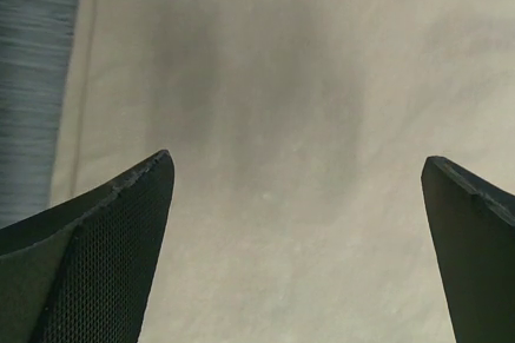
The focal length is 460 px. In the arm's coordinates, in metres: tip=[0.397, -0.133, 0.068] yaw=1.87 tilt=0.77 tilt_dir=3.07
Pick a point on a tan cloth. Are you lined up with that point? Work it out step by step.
Tan cloth: pixel (323, 6)
Where the gripper would land, going straight down: (262, 131)
Gap right in the image ~ 0.027 m
Gap up in the image ~ 0.052 m
Image right, in the arm's axes = (cos(yaw), sin(yaw)) = (cos(1.87), sin(1.87)) = (-0.295, 0.956)
Image up, in the arm's axes = (-sin(yaw), cos(yaw)) = (-0.956, -0.295)
Move = gap right * image right + gap up * image up = 0.027 * (-0.295, 0.956) + 0.052 * (-0.956, -0.295) = (-0.058, 0.010) m
New position = tip + move = (0.397, -0.133) + (-0.058, 0.010) = (0.339, -0.123) m
Length of the move = sqrt((-0.058)**2 + 0.010**2) = 0.059 m
Lined up (within 0.02 m)? 0.059 >= 0.02, so no
